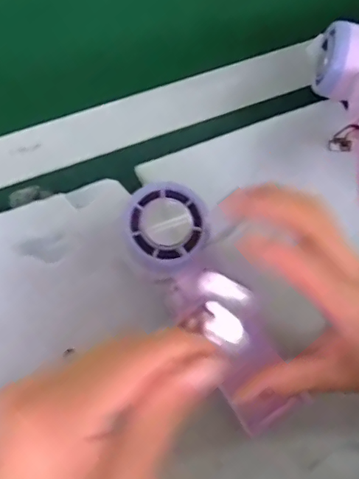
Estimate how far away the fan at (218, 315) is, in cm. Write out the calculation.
Edge pixels: (143, 185), (271, 424)
Physical size ≈ 17.5 cm
Size in the image = sqrt((271 - 143)^2 + (424 - 185)^2) = 271 px
Focal length ≈ 520 px
Distance = focal length * physical size / size in the image = 520 * 17.5 / 271 = 33.6 cm
